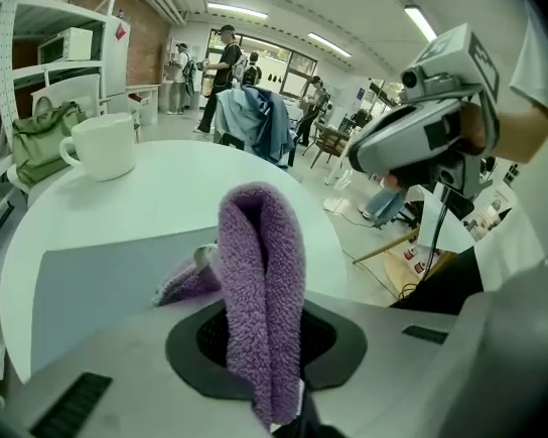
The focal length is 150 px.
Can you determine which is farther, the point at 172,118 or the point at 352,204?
the point at 172,118

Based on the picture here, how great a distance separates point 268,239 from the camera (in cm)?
7.0

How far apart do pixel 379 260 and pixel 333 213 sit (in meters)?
0.659

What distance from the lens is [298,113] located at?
2.762 metres

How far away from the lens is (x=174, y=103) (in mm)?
2816

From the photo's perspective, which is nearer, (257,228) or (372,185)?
(257,228)

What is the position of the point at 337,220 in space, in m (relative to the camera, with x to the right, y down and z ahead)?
(0.677, 0.014, 1.571)

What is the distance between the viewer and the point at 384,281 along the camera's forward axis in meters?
1.140

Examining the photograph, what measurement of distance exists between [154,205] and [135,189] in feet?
0.176

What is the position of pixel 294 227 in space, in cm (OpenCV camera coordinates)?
(1.0, 0.4, 7.1)

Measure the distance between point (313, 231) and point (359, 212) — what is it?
1.953 m

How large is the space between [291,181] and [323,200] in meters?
1.570

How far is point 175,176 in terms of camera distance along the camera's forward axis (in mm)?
210

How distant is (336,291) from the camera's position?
0.507 feet

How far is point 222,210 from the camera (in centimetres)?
7.3

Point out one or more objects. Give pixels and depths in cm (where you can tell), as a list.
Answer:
- notebook (99, 286)
- cloth (261, 266): 6.7 cm

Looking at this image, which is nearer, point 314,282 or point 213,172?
point 314,282

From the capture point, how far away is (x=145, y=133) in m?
1.788
